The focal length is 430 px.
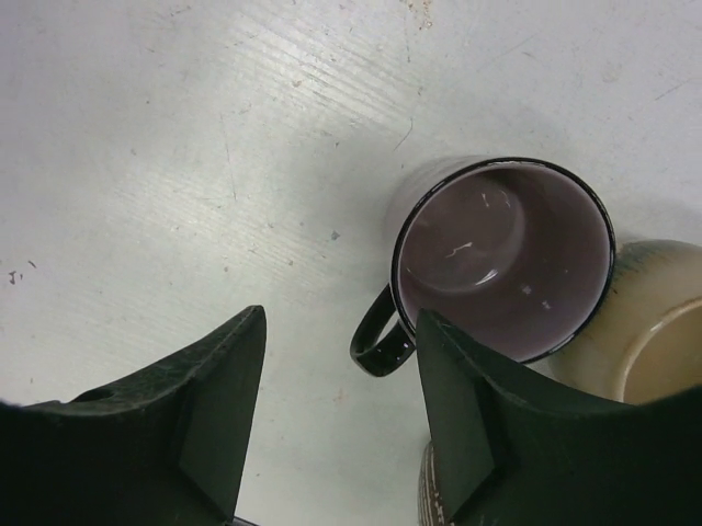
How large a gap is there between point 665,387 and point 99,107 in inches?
13.65

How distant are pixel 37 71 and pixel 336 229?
0.182m

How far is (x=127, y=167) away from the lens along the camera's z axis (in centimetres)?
24.3

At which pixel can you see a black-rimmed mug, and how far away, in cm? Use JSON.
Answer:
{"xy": [500, 258], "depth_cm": 24.1}

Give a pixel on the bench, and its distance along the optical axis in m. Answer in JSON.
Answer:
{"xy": [166, 141], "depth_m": 0.239}

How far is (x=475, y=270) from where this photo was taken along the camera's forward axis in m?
0.246

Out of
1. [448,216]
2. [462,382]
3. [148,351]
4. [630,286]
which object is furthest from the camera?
[148,351]

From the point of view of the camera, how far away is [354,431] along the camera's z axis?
0.957ft

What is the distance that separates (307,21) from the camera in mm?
222

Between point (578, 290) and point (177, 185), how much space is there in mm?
213

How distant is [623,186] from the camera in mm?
245

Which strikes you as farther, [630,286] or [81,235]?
[81,235]

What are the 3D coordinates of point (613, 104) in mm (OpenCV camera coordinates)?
(144, -86, 233)

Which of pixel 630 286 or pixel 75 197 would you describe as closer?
pixel 630 286

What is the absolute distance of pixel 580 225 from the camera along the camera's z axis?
175 millimetres

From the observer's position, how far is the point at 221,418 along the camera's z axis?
0.313 ft

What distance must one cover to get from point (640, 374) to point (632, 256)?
0.086 m

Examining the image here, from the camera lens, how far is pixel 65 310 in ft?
0.879

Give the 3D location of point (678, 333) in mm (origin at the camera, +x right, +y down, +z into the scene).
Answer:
(188, 41, 243)
